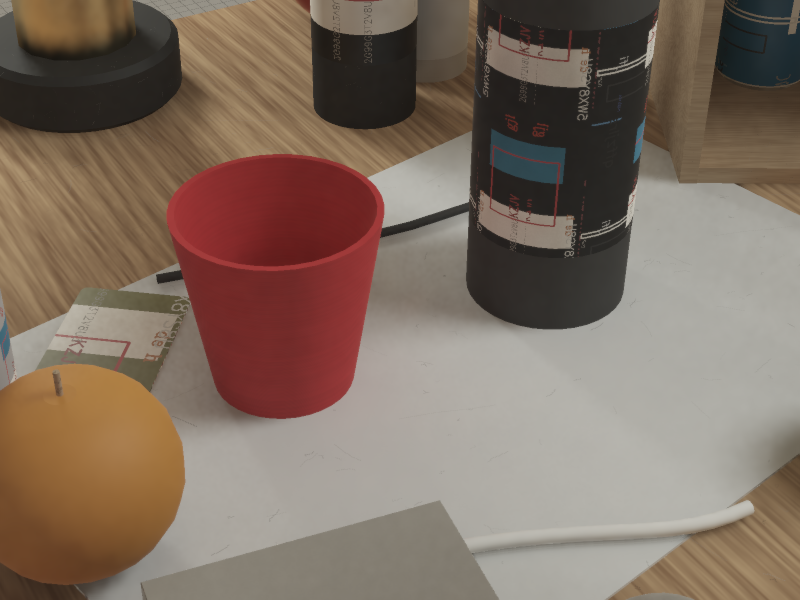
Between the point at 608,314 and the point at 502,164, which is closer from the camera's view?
the point at 502,164

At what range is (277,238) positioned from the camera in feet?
2.069

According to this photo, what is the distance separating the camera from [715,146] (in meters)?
0.778

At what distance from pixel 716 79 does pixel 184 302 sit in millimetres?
360

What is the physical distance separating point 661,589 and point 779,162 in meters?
0.314

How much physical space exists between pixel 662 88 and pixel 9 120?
1.219 feet

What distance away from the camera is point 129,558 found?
0.507m

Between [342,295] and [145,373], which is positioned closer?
[342,295]

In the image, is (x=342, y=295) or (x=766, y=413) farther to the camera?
(x=766, y=413)

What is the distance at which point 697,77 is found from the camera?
2.386ft

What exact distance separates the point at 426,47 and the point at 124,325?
0.286 metres

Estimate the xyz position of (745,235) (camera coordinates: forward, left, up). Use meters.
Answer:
(0.724, -0.175, 0.033)

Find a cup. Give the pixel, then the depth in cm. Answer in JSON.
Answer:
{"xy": [278, 312], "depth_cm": 56.0}

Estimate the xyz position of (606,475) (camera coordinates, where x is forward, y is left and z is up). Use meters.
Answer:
(0.579, -0.084, -0.071)

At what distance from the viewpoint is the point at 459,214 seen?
737 mm

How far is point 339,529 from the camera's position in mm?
492

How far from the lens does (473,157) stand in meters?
0.641

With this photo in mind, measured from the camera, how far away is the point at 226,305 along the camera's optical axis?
1.848 ft
